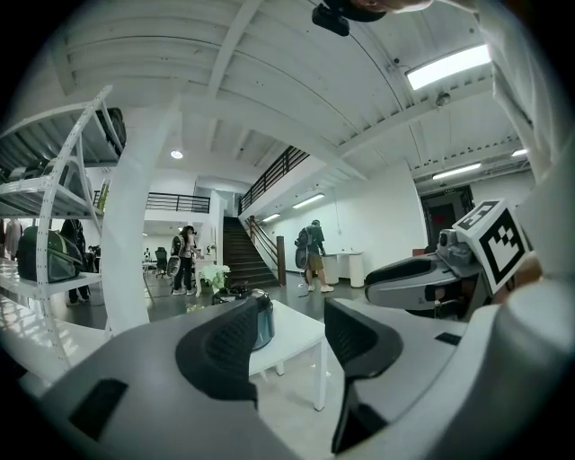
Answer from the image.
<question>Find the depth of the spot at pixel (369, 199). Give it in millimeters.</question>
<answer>2835mm</answer>
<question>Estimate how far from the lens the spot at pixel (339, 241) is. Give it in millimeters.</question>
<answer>3473mm</answer>
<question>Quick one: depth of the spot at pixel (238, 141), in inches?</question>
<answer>208.1in</answer>
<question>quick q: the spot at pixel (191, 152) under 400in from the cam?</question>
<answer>yes</answer>
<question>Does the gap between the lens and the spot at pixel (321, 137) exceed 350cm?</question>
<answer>no</answer>
